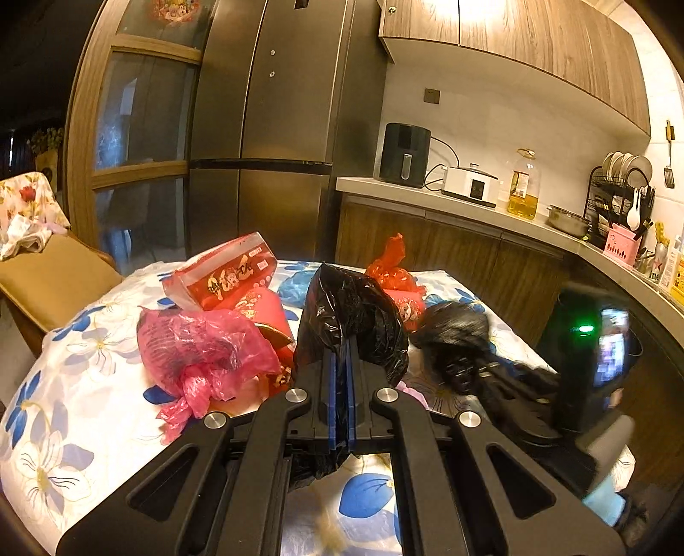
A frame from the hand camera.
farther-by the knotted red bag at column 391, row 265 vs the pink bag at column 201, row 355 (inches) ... 9.0
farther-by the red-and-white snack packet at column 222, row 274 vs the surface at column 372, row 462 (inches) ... 5.6
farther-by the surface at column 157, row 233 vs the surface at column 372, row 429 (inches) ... 38.6
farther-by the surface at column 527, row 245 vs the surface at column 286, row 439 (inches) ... 28.2
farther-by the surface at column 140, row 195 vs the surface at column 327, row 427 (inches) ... 31.7
